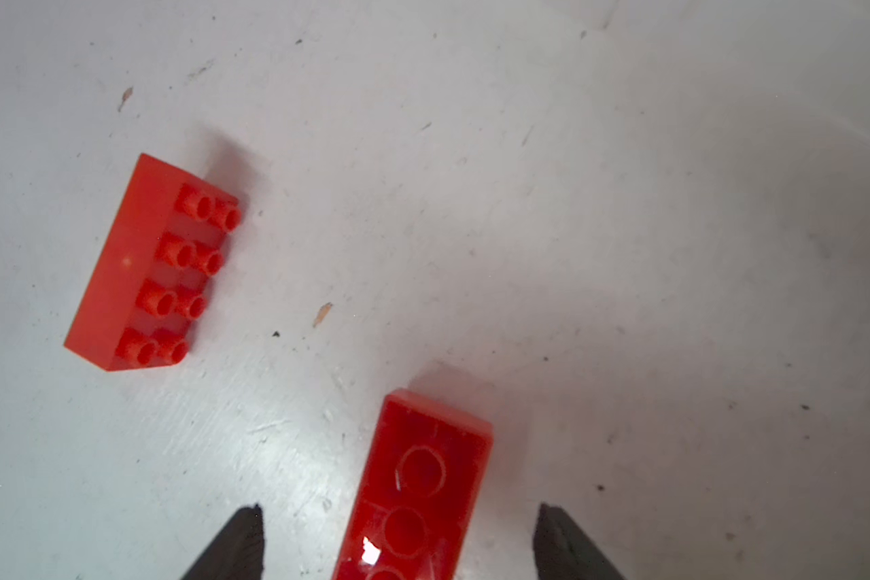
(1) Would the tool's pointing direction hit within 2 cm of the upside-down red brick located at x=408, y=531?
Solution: No
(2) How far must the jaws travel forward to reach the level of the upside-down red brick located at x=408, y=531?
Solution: 2.1 cm
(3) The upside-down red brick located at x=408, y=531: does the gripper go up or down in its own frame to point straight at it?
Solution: Down
